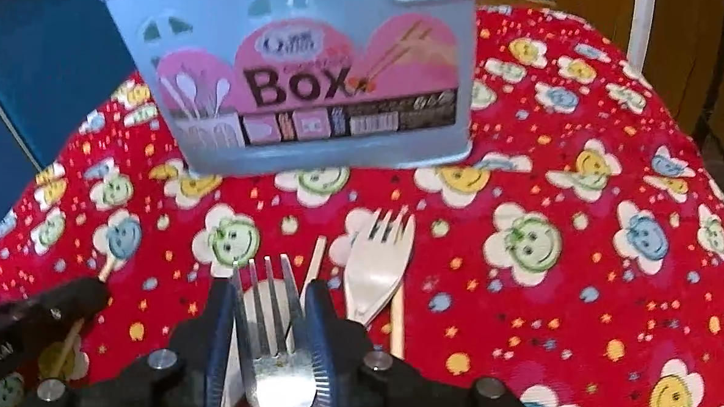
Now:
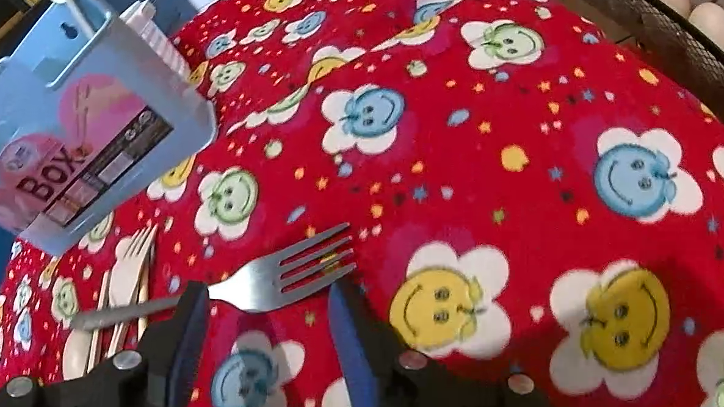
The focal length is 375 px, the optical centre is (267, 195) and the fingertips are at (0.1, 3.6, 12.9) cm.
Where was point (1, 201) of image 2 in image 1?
[197, 72]
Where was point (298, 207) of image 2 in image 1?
[593, 288]
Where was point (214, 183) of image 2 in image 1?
[515, 218]
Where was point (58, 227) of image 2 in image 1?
[240, 141]
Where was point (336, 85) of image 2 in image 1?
[628, 196]
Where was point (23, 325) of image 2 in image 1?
[120, 235]
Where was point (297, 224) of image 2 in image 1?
[591, 305]
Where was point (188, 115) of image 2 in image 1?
[464, 118]
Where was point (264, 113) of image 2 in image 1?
[565, 177]
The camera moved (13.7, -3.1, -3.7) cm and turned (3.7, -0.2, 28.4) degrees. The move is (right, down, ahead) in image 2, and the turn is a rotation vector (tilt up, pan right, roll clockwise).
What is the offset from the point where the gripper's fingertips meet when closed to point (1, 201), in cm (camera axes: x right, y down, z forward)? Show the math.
Same point in image 1: (197, 72)
Lens distortion: too large to triangulate
Estimated depth ≈ 22.8 cm
Right of the camera ≈ -19.8 cm
Down from the camera ≈ 0.4 cm
From the fingertips = (right, down, depth) − fingertips = (-19.8, 0.4, 22.8) − (0.1, 3.6, 12.9) = (-19.9, -3.2, 9.9) cm
If I closed now, would that point be between the fingertips? no
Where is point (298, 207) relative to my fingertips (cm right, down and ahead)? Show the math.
Same point in image 1: (593, 288)
Lens distortion: too large to triangulate
Estimated depth ≈ 15.1 cm
Right of the camera = (x − centre x) × depth ÷ focal length = (298 − 267) × 15.1 ÷ 375 = 1.2 cm
Down from the camera = (y − centre y) × depth ÷ focal length = (207 − 195) × 15.1 ÷ 375 = 0.5 cm
From the fingertips = (right, down, depth) − fingertips = (1.2, 0.5, 15.1) − (0.1, 3.6, 12.9) = (1.1, -3.1, 2.2) cm
If I closed now, would that point be between the fingertips? no
